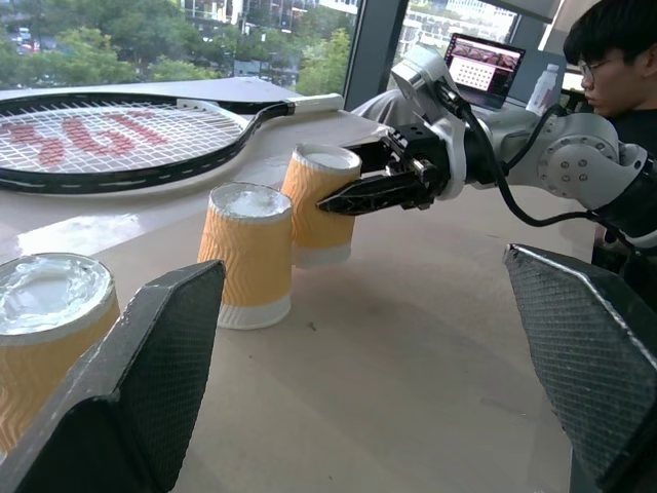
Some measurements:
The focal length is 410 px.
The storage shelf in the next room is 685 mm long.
1. How far is the person located at x=614, y=61 from me, looking through this camera? Don't use digits.
Eighty-four centimetres
2. Depth of the surface at x=472, y=149 from the viewer? Don't use digits.
Thirty-one centimetres
3. Estimate how far from the lens the surface at x=293, y=318 is. Don't use digits.
Twenty-nine centimetres
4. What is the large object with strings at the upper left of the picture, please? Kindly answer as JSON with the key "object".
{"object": "tennis racket"}
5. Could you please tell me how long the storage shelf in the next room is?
685 mm
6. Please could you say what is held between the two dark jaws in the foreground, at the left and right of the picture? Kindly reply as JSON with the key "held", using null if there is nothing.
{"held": null}
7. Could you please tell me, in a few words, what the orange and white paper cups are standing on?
On the table
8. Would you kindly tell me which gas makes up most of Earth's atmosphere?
Nitrogen
9. Which would the camera see as farther away: the surface at x=285, y=227 or the surface at x=132, y=196?
The surface at x=132, y=196
